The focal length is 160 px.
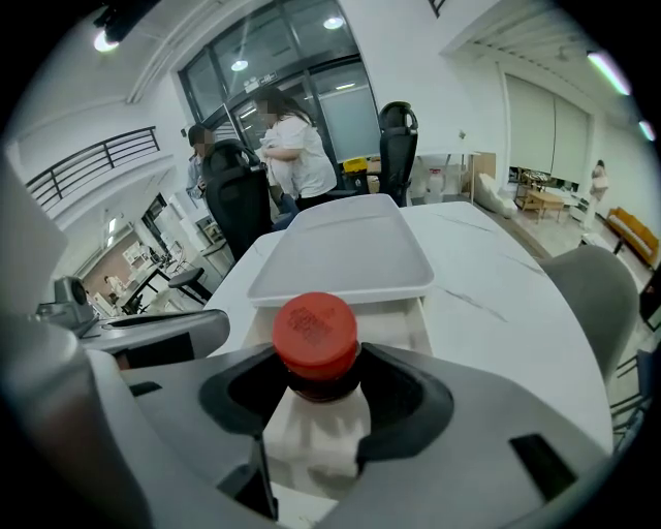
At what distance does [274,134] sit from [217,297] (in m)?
0.982

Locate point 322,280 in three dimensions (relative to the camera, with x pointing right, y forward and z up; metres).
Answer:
(-0.005, 0.153, -0.012)

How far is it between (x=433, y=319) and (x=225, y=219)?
1.949 feet

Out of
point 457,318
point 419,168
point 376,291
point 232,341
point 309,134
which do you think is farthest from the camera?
point 419,168

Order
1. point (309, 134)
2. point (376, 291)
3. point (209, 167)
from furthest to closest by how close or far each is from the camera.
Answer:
point (309, 134), point (209, 167), point (376, 291)

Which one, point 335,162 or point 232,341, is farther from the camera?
point 335,162

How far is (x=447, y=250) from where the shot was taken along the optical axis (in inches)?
9.50

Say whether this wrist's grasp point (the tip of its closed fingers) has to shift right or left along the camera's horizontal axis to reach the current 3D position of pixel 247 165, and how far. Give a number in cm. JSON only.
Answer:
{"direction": "left", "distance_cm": 30.6}

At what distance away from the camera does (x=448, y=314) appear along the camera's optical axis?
0.162 metres

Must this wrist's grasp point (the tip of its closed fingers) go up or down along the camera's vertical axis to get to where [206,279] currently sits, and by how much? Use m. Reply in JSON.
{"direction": "down", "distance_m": 0.126}

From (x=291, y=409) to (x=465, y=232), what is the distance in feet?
1.360

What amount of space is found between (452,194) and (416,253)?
9.688 feet

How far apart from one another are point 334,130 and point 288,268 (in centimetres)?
304.1

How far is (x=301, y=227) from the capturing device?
0.263 m

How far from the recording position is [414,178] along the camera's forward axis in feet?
6.495

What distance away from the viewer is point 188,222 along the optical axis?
2.960m

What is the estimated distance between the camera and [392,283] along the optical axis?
0.125 meters

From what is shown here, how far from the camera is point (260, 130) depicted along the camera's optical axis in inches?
86.97

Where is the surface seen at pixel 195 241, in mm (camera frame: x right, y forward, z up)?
(-3407, 3284, 700)

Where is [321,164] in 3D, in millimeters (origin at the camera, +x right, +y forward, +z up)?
(-43, 932, 693)

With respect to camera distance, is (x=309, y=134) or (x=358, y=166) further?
(x=358, y=166)

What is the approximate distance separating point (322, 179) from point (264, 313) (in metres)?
1.052

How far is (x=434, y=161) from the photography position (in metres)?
1.694

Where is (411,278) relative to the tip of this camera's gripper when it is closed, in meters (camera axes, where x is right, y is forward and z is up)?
(0.078, 0.017, 0.044)

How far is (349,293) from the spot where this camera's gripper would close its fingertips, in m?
0.047

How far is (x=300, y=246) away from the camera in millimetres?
217

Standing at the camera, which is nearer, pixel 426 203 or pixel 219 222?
pixel 219 222
